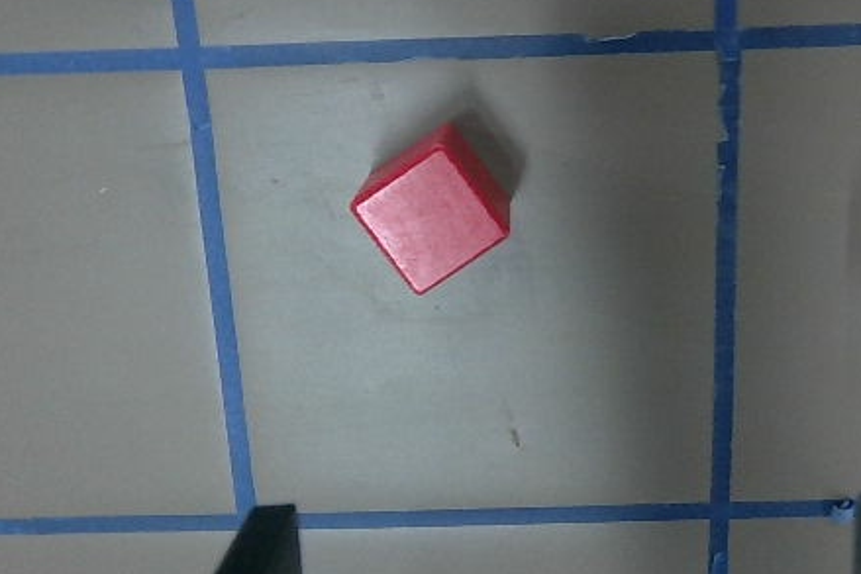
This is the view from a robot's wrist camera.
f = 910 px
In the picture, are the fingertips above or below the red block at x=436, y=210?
In the picture, the fingertips are below the red block at x=436, y=210.
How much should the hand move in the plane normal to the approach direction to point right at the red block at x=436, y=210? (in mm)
Go 40 millimeters left and 26 millimeters up.
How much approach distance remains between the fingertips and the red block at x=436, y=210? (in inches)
8.6 inches from the fingertips.
